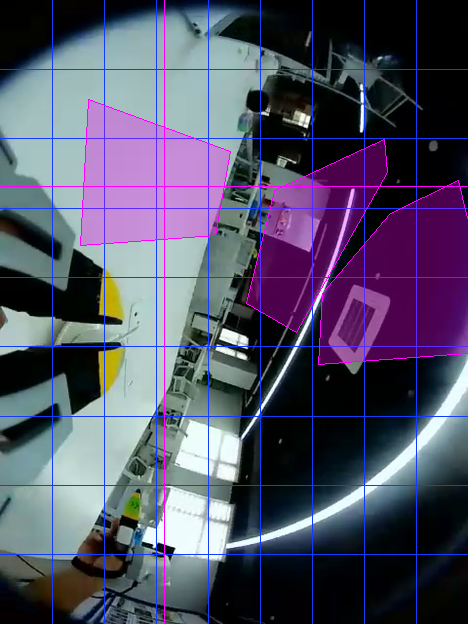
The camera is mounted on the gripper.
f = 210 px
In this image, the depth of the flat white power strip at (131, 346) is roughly 50 centimeters.
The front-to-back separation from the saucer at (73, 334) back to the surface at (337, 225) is 328 centimeters.
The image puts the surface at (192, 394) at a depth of 395 centimeters.
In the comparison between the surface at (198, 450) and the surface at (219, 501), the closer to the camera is the surface at (219, 501).
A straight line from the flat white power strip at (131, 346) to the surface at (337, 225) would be 480 centimeters long.
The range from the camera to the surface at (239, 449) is 519 centimeters.
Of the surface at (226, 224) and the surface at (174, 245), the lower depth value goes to the surface at (174, 245).
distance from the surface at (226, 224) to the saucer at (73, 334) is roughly 292 centimeters
